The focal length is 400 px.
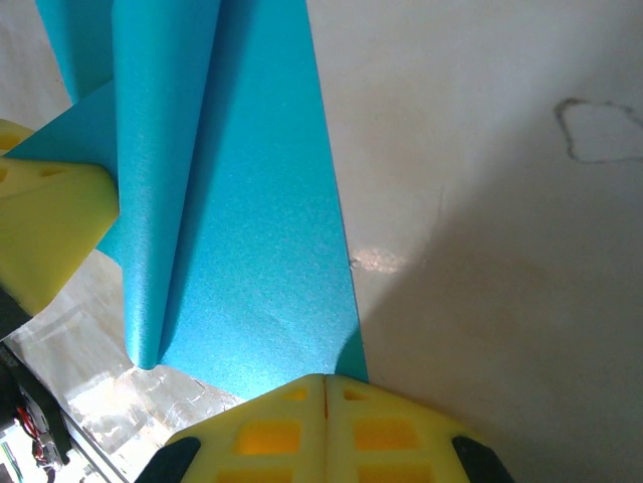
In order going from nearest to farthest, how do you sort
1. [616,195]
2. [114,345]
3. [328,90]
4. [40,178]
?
[616,195] < [328,90] < [40,178] < [114,345]

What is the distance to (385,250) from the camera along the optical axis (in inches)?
2.81

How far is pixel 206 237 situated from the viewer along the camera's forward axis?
10.1 centimetres

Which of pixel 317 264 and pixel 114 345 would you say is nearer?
pixel 317 264

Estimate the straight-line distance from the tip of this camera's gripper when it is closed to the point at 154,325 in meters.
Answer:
0.065

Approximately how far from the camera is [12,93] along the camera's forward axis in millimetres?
159

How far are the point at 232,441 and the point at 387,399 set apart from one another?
1.18 inches

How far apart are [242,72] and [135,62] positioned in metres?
0.019

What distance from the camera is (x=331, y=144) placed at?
0.071 metres

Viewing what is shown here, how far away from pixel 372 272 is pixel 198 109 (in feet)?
0.161

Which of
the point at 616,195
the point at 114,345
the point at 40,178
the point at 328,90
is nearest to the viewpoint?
the point at 616,195

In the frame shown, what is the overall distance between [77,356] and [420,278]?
23.3 cm

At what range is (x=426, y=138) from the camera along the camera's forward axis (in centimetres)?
6.0

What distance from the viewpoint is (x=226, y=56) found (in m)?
0.076

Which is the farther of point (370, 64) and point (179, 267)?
point (179, 267)

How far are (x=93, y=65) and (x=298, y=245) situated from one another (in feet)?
0.272

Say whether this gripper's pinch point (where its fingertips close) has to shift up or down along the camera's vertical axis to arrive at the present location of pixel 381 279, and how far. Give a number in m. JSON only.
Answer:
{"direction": "up", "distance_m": 0.029}

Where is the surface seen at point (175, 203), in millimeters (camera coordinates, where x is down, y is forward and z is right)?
(-10, 95, -35)

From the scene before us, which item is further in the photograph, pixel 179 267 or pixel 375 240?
pixel 179 267

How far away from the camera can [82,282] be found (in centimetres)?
18.0

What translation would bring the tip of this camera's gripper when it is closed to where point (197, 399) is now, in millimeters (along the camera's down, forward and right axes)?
(21, 50, -46)

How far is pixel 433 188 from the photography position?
0.062 m

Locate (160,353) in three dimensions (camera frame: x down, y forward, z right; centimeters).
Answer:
(3.9, 14.4, -5.9)

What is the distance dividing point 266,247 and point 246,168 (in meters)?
0.018

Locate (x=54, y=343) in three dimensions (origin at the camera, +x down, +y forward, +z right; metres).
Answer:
(0.063, 0.254, -0.173)

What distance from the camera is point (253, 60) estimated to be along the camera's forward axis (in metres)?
0.073

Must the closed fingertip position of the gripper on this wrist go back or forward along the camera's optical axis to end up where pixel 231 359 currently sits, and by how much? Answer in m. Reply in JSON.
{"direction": "forward", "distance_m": 0.023}
